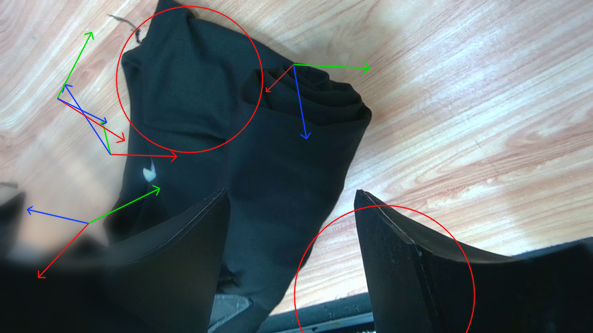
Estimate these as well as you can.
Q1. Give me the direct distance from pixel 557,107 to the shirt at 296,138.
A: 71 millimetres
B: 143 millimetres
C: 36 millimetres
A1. B: 143 millimetres

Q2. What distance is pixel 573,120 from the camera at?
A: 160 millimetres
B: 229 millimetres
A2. A: 160 millimetres

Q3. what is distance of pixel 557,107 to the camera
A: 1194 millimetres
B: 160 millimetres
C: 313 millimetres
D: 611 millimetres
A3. B: 160 millimetres

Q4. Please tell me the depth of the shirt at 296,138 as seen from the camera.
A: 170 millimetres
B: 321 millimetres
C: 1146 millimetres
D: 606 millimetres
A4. A: 170 millimetres

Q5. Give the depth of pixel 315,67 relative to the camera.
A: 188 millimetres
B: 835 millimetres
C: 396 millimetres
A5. A: 188 millimetres

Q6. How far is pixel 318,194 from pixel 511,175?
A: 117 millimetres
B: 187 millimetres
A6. A: 117 millimetres

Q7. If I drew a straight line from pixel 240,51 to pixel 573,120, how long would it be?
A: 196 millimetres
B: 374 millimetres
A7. A: 196 millimetres

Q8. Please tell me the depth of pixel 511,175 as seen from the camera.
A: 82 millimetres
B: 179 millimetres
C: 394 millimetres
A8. B: 179 millimetres

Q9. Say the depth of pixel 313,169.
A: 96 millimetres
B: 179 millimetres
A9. B: 179 millimetres

